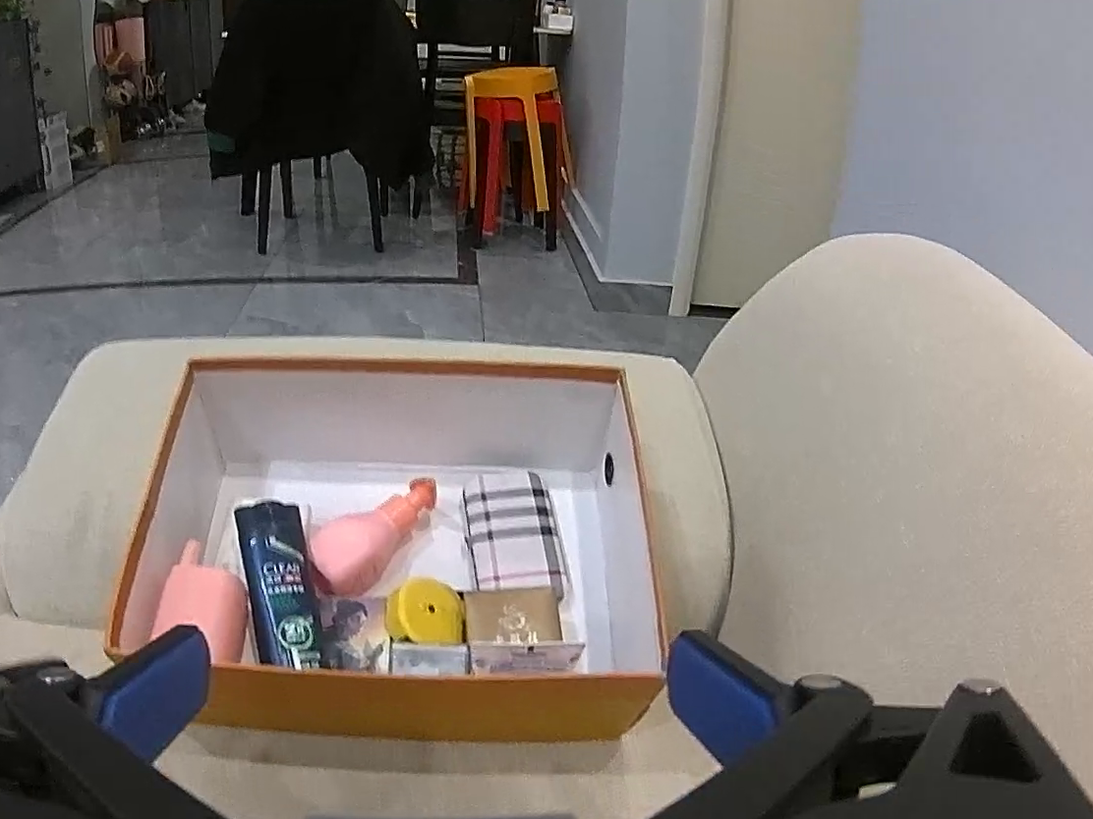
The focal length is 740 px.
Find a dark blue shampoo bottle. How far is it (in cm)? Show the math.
Location: (286, 625)
Endpoints: (249, 591), (310, 581)
Size in the image = √((310 - 249)² + (591 - 581)²) = 62 px
Actual size ≈ 3.6 cm
Distance = focal length × actual size / size in the image = 740 × 3.6 / 62 = 43.0 cm
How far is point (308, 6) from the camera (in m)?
1.75
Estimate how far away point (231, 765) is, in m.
0.40
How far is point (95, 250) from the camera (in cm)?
233.3
